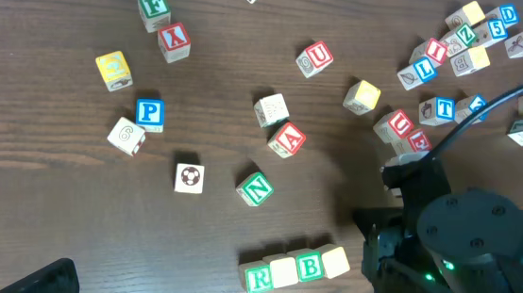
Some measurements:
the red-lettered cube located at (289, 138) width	1.5 inches
